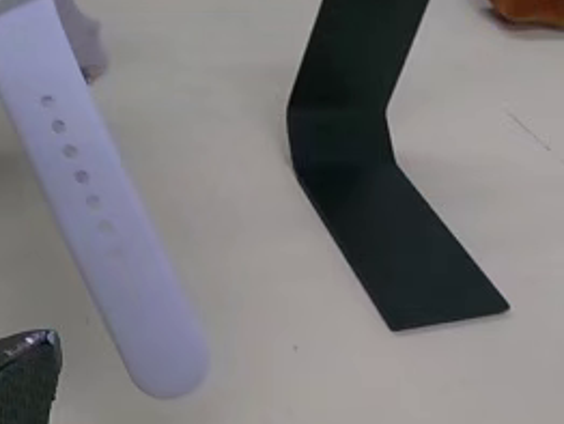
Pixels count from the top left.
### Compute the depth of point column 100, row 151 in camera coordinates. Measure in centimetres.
19.4

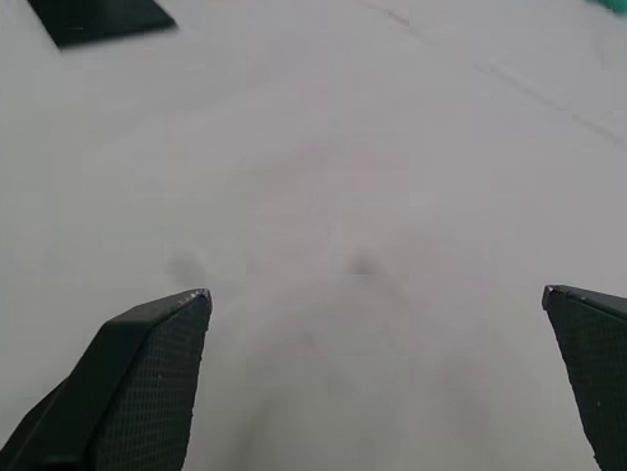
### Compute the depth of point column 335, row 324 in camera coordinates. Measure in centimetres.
13.7

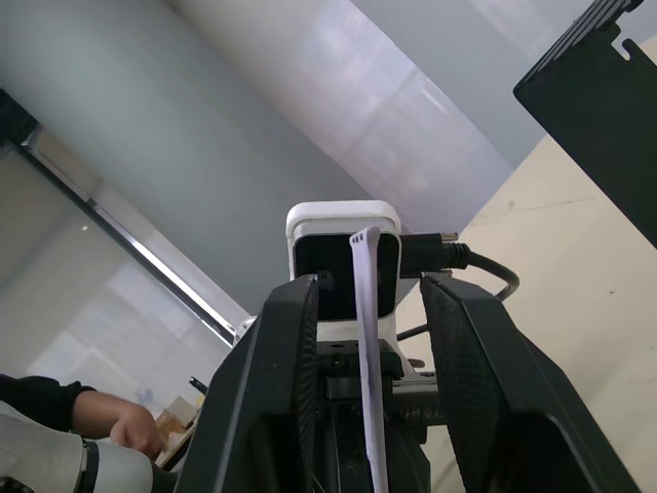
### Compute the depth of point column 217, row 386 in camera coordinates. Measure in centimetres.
6.2

